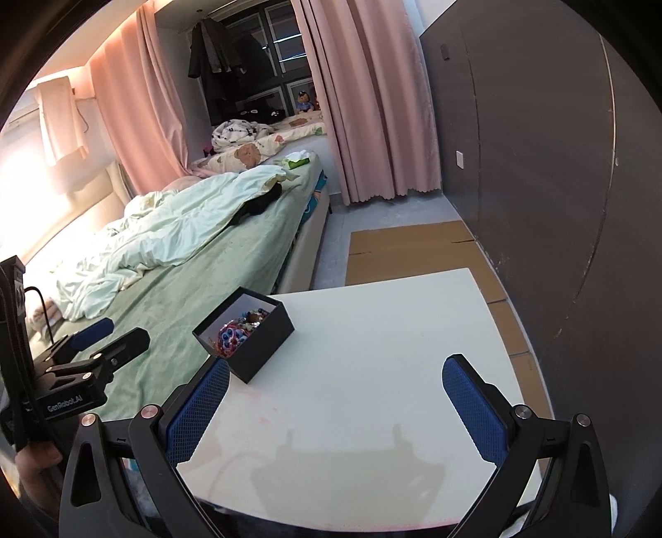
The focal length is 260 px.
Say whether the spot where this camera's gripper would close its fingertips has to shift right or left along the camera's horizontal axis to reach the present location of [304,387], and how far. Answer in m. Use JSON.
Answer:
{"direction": "left", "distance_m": 0.038}

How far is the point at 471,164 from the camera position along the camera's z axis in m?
1.004

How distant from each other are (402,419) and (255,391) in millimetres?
192

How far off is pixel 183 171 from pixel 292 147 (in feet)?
2.932

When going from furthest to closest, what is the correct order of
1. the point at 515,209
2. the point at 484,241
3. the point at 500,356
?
the point at 484,241 > the point at 515,209 > the point at 500,356

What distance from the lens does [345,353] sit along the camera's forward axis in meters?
0.331

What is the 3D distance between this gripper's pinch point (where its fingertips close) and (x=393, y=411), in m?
0.172

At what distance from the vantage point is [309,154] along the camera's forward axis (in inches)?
55.71

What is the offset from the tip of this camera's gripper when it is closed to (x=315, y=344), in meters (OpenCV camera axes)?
(-0.028, 0.047, 0.227)

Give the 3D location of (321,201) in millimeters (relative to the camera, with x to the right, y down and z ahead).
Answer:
(-74, -478, 1404)

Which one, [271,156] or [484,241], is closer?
[484,241]

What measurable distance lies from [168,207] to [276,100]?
1.818m

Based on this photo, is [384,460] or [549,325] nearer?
[384,460]

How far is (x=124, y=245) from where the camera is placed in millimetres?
918

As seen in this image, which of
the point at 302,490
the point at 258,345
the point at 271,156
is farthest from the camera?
the point at 271,156

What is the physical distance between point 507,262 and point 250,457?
3.333 ft

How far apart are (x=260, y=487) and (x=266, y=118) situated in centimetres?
263.0

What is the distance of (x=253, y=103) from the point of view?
2.070 m

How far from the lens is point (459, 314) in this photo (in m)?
0.325

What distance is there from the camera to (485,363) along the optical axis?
255 mm

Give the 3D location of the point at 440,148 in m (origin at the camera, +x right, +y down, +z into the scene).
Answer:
(0.710, -0.917, 1.430)

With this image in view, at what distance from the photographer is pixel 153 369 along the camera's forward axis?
1.231 feet

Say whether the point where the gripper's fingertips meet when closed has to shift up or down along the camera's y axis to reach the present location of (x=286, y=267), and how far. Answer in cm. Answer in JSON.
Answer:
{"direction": "up", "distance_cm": 9.5}

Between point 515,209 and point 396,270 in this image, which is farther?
point 396,270

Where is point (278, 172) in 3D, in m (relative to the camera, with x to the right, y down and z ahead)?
(-0.208, -0.419, 0.869)

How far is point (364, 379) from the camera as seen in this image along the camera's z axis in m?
0.295

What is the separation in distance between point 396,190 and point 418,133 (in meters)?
0.433
